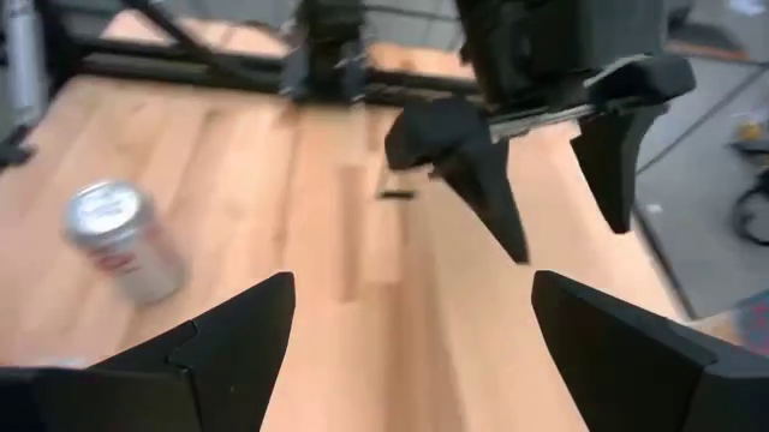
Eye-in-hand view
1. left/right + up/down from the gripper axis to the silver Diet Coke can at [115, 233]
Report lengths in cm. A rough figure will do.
left: 22 cm / down: 6 cm
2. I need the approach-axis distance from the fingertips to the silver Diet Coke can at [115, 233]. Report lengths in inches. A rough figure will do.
7 in
